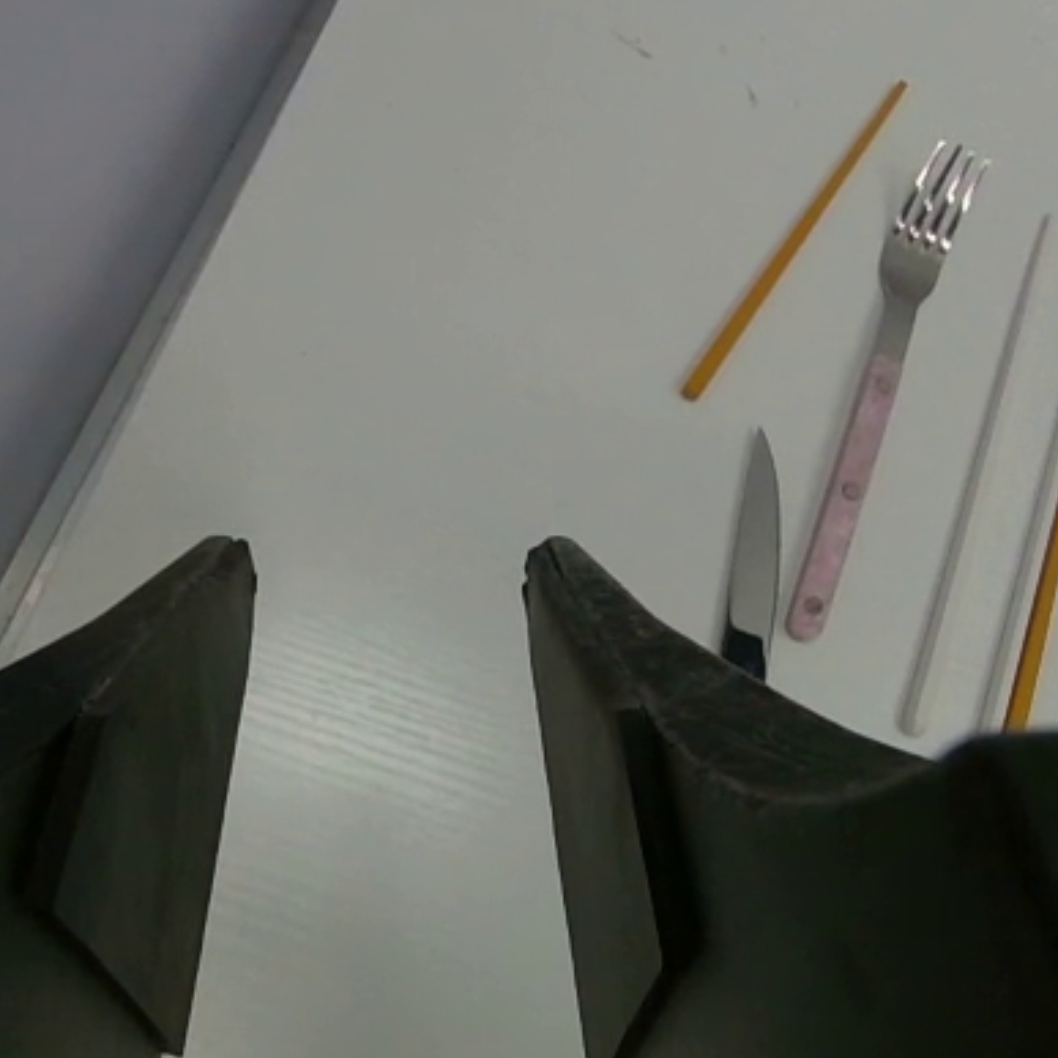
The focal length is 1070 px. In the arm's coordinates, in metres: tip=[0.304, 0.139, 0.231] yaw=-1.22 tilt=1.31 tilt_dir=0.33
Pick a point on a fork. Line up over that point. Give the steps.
Fork: pixel (922, 236)
Where the gripper would land: (360, 750)
Offset right in the image ≈ 0.225 m
Offset up in the image ≈ 0.203 m
Image right, in the arm's axes = (cos(yaw), sin(yaw)) = (cos(-1.22), sin(-1.22)) = (0.344, -0.939)
Image up, in the arm's axes = (-sin(yaw), cos(yaw)) = (0.939, 0.344)
Move = offset right · image right + offset up · image up = 0.225 · (0.344, -0.939) + 0.203 · (0.939, 0.344) = (0.268, -0.141) m
Target = tip + move = (0.304, 0.139) + (0.268, -0.141) = (0.572, -0.002) m
Length of the move = √(0.268² + (-0.141)²) = 0.303 m
Lined up to begin with (within 0.02 m)? 0.303 ≥ 0.02, so no
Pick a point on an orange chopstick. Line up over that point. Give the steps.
Orange chopstick: pixel (769, 277)
Where the gripper would land: (360, 750)
Offset right in the image ≈ 0.159 m
Offset up in the image ≈ 0.180 m
Image right, in the arm's axes = (cos(yaw), sin(yaw)) = (cos(-1.22), sin(-1.22)) = (0.344, -0.939)
Image up, in the arm's axes = (-sin(yaw), cos(yaw)) = (0.939, 0.344)
Move = offset right · image right + offset up · image up = 0.159 · (0.344, -0.939) + 0.180 · (0.939, 0.344) = (0.224, -0.087) m
Target = tip + move = (0.304, 0.139) + (0.224, -0.087) = (0.528, 0.052) m
Length of the move = √(0.224² + (-0.087)²) = 0.240 m
Lined up to begin with (within 0.02 m)? 0.240 ≥ 0.02, so no
